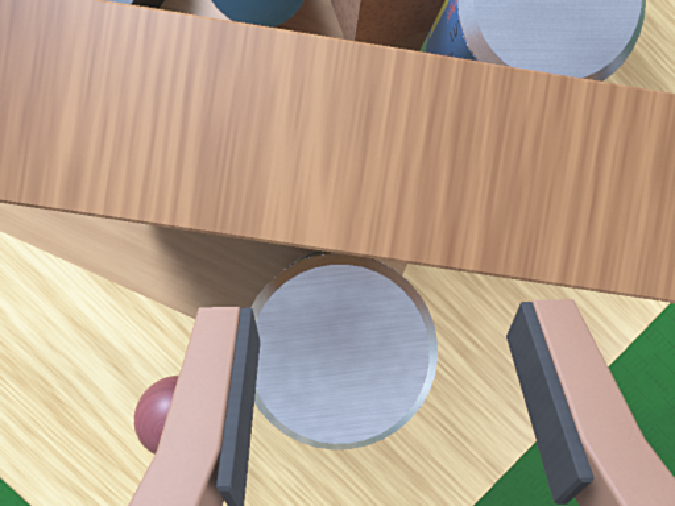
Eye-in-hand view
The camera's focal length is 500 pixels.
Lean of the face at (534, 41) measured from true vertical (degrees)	90
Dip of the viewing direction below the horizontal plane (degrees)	88
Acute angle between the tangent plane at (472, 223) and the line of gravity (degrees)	90
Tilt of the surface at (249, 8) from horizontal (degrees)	67
